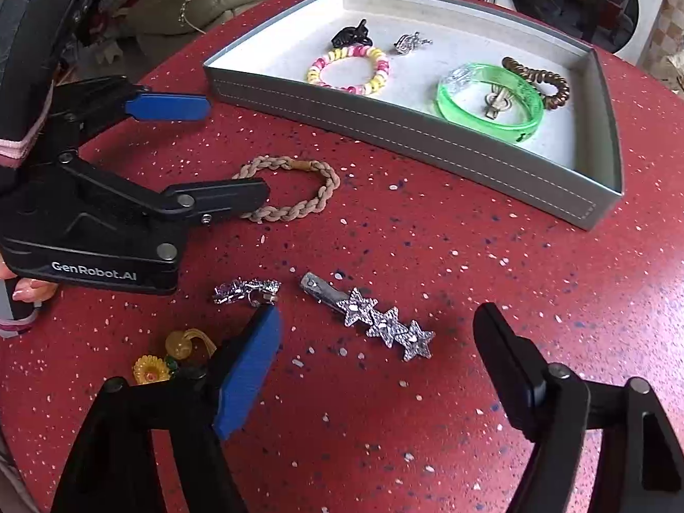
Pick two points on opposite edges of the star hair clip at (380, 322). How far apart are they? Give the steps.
True size ≈ 6.3 cm
Opposite edges: (303, 277), (430, 352)
Apparent size = sqrt((430 - 303)^2 + (352 - 277)^2) = 147 px
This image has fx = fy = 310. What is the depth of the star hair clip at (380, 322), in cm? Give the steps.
Distance from the camera = focal length * true size / apparent size = 310 * 6.3 / 147 = 13.3 cm
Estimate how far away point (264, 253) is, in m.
0.15
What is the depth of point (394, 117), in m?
0.16
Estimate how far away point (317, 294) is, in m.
0.13
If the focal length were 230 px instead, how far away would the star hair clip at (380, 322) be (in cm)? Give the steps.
Distance from the camera = focal length * true size / apparent size = 230 * 6.3 / 147 = 9.9 cm
